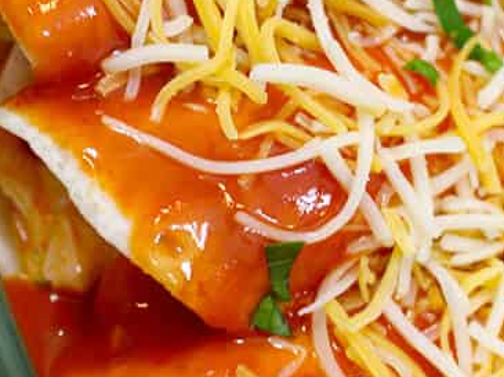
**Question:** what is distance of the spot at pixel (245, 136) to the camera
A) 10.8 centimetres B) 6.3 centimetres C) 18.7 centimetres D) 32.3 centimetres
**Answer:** D

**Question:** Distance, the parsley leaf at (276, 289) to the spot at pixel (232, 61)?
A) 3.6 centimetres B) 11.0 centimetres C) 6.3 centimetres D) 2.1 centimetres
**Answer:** A

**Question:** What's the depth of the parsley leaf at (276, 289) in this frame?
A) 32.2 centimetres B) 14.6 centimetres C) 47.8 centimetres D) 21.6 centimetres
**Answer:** A

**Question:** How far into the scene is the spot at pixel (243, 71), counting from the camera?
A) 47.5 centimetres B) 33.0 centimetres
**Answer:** B

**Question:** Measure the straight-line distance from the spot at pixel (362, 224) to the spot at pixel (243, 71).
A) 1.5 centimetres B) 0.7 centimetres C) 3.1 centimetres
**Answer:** C

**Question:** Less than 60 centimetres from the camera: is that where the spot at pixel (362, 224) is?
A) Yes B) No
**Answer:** A

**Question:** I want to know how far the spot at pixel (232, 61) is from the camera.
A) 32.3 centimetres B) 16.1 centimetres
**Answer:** A

